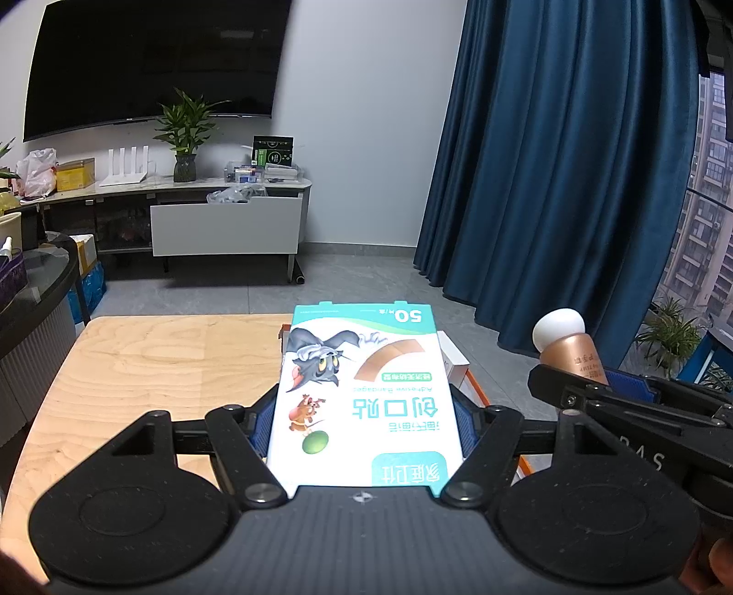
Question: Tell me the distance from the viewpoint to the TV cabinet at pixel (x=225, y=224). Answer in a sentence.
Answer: The photo places the TV cabinet at pixel (x=225, y=224) at a depth of 1187 mm.

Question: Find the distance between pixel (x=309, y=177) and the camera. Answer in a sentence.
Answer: Pixel (x=309, y=177) has a depth from the camera of 1658 mm.

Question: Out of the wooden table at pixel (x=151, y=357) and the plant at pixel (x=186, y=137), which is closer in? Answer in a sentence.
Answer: Looking at the wooden table at pixel (x=151, y=357) and the plant at pixel (x=186, y=137), what sits nearer the lens is the wooden table.

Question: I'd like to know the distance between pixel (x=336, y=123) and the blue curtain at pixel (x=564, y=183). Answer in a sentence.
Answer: The actual distance between pixel (x=336, y=123) and the blue curtain at pixel (x=564, y=183) is close to 1131 mm.

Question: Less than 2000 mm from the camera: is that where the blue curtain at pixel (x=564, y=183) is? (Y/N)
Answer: Y

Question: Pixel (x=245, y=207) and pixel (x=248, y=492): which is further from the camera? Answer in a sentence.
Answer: Between pixel (x=245, y=207) and pixel (x=248, y=492), the more distant from the lens is pixel (x=245, y=207).

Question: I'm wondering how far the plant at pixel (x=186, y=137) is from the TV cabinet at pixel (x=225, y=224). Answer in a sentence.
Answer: Measured point to point, the TV cabinet at pixel (x=225, y=224) and the plant at pixel (x=186, y=137) are 453 mm apart.

